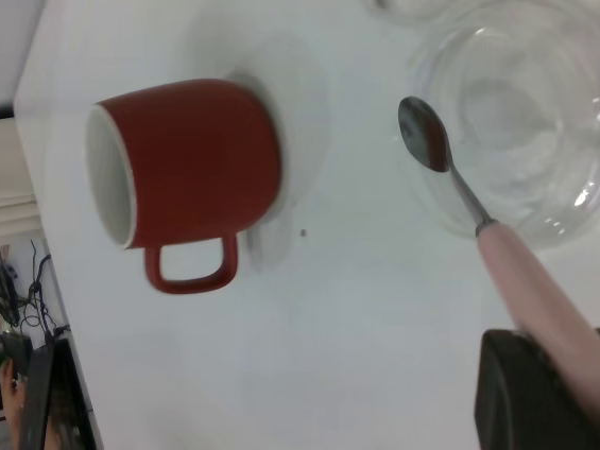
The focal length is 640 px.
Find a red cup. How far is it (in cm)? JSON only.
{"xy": [183, 158], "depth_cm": 32.2}
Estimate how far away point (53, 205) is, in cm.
83.5
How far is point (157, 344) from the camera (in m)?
0.60
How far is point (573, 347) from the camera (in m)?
0.11
